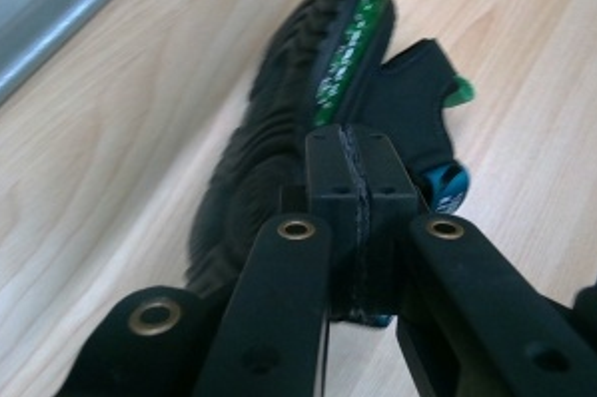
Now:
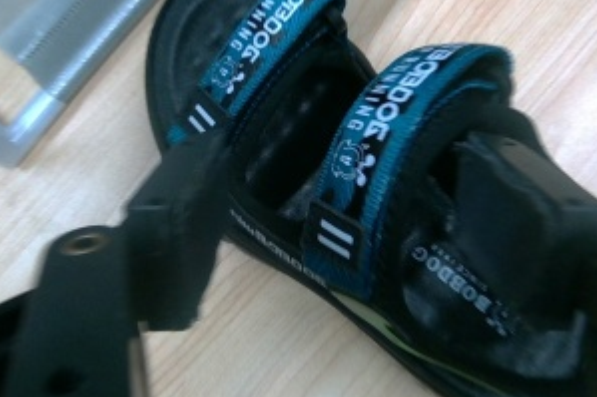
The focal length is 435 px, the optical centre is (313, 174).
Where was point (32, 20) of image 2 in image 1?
out of view
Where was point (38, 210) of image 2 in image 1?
out of view
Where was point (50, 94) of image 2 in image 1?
out of view
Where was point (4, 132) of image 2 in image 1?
out of view
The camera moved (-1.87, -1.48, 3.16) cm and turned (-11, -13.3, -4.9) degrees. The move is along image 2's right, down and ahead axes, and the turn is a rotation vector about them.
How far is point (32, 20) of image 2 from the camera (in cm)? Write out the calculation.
In image 1: out of view, so can't triangulate
Estimated depth ≈ 18.9 cm
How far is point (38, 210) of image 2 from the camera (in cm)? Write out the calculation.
In image 1: out of view, so can't triangulate
Estimated depth ≈ 18.1 cm
